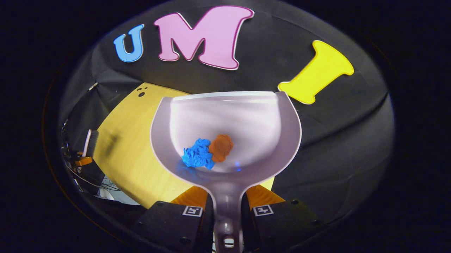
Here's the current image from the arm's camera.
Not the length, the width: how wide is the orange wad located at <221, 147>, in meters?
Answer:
0.031
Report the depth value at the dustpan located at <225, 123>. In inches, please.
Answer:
6.4
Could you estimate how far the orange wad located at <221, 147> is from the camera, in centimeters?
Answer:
14.9
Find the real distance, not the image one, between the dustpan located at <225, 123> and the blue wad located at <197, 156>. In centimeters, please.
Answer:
6.7
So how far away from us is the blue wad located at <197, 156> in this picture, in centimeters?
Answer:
14.3
